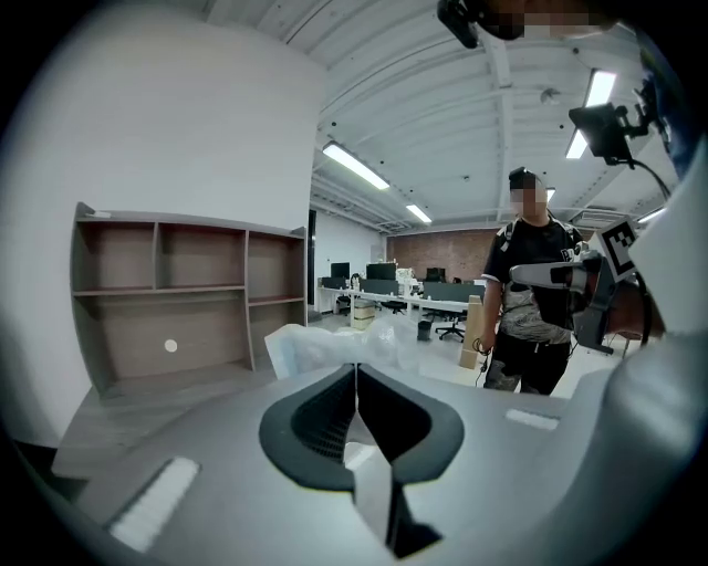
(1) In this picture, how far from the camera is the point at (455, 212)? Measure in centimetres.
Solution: 393.8 centimetres.
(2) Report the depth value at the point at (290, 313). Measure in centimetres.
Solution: 80.3 centimetres.
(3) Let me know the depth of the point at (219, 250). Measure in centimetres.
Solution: 55.4 centimetres.
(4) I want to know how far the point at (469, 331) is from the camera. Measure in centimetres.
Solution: 173.4 centimetres.
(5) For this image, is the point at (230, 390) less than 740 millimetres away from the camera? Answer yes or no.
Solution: Yes.
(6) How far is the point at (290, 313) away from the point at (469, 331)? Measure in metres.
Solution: 1.997 metres.
